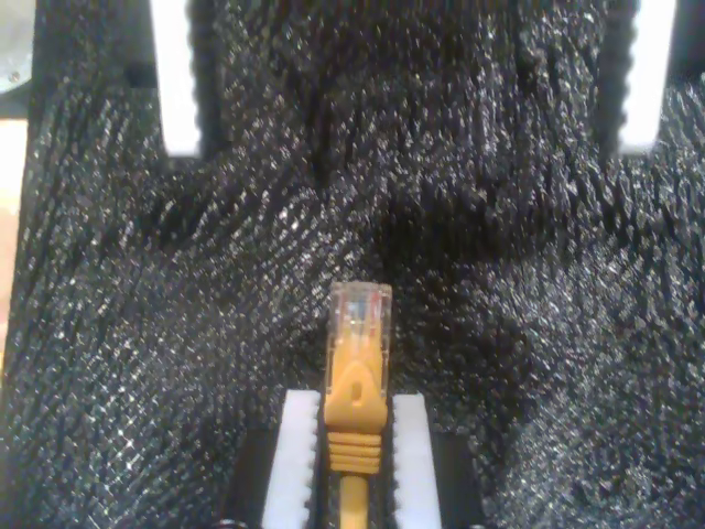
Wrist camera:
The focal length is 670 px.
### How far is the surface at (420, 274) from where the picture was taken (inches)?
about 15.5 in

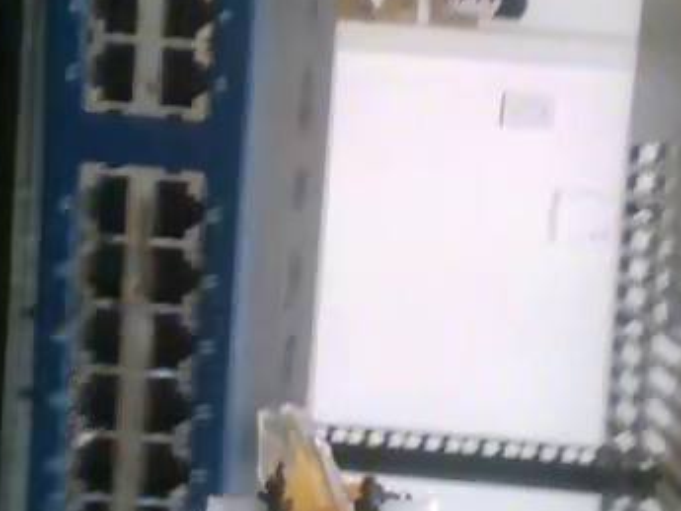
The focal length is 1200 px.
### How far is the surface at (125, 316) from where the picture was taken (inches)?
about 10.1 in

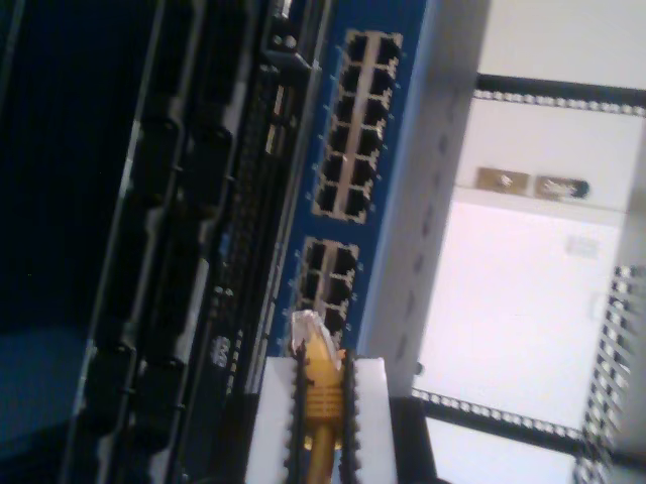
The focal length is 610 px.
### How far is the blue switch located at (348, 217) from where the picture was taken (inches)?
about 11.1 in

